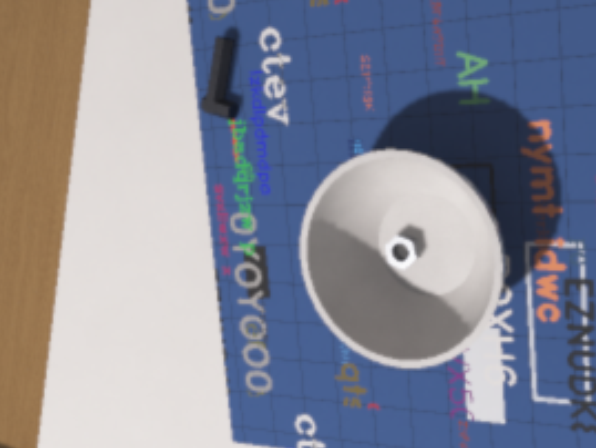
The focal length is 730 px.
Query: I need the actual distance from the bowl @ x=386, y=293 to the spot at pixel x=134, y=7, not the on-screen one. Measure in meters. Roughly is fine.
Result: roughly 0.19 m
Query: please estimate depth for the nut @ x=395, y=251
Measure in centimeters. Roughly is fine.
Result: roughly 31 cm
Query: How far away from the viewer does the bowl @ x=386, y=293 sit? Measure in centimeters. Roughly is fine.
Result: roughly 32 cm
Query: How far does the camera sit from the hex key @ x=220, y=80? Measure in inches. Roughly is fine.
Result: roughly 14 in
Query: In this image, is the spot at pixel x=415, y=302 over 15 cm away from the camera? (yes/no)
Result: yes
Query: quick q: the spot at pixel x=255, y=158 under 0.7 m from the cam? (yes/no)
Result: yes
